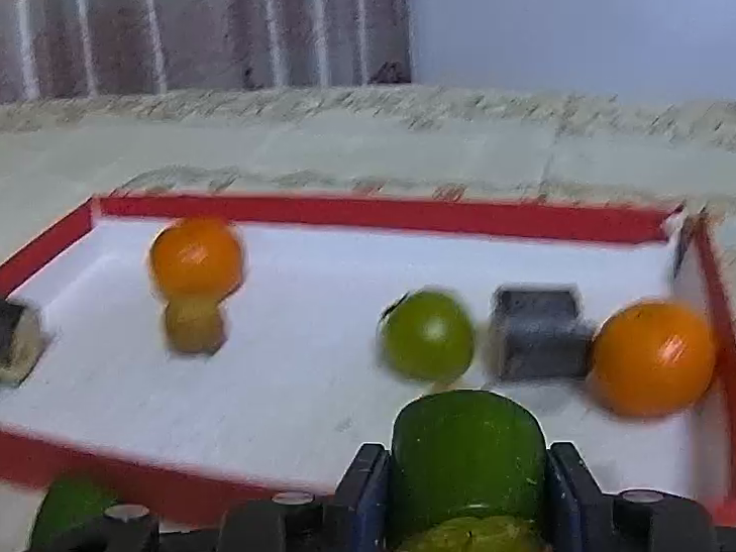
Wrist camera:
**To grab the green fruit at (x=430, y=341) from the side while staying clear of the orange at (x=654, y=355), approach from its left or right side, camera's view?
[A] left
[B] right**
A

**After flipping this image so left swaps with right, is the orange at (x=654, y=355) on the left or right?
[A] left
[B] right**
A

